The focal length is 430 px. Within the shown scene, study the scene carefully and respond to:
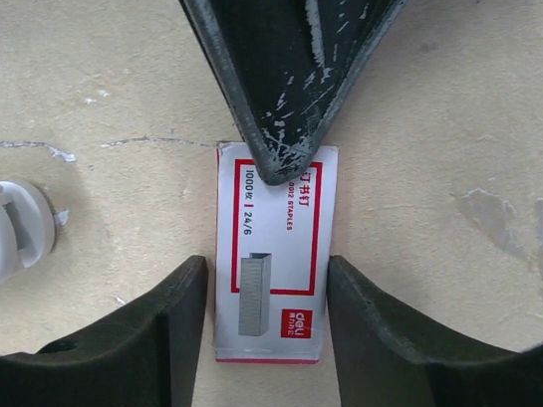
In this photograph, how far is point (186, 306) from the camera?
4.38 inches

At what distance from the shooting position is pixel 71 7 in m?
0.139

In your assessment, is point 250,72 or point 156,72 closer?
point 250,72

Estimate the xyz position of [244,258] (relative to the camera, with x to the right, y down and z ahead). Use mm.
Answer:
(-9, 18, 141)

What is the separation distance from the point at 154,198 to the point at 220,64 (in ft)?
0.227

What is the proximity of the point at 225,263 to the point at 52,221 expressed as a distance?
61 mm

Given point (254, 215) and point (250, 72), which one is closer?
point (250, 72)

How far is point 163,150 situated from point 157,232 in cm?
2.8

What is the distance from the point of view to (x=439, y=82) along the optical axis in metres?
0.148

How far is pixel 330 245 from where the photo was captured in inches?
5.64

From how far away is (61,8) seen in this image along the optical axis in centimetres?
13.9

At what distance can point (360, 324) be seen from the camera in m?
0.093

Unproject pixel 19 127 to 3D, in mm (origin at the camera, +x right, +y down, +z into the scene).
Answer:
(-84, -25, 144)

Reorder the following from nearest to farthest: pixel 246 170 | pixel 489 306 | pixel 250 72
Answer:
pixel 250 72
pixel 246 170
pixel 489 306

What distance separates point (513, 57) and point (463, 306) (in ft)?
0.294

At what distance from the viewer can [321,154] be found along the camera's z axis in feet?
0.453

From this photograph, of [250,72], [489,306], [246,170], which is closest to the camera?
[250,72]

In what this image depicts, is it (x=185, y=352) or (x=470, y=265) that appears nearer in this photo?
(x=185, y=352)

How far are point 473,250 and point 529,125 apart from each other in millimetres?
47

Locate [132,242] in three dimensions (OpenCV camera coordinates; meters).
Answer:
(-0.049, 0.014, 0.151)

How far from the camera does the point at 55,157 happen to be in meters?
0.146

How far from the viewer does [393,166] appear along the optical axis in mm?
151
